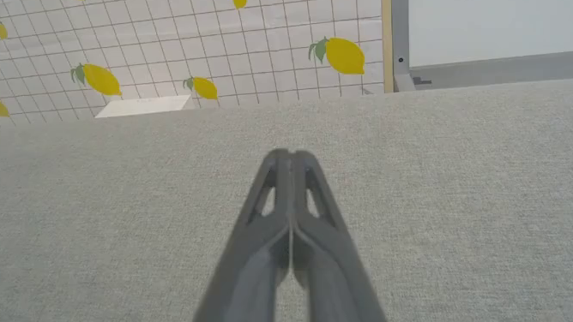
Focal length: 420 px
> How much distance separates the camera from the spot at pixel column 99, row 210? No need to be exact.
I'd say 32 cm.
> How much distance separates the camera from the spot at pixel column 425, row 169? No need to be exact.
I'd say 31 cm.
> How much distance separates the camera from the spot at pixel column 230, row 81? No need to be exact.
I'd say 98 cm.
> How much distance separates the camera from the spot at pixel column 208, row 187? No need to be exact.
I'd say 33 cm.
